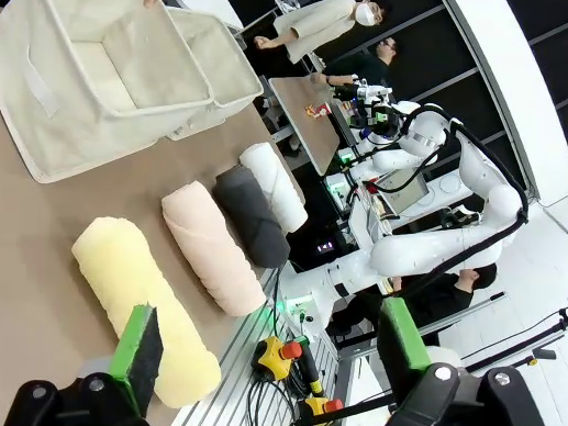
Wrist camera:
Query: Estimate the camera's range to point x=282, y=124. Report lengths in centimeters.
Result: About 229.5 cm from the camera.
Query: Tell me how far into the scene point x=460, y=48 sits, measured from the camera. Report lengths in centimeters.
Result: Estimated at 379.2 cm.
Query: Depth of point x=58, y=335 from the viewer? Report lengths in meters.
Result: About 0.339 m.
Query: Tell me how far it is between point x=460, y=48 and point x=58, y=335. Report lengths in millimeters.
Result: Around 4490 mm, point to point.
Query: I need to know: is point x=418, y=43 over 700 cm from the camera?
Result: no
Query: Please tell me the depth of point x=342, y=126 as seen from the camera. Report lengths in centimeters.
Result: Point x=342, y=126 sits about 285.3 cm away.
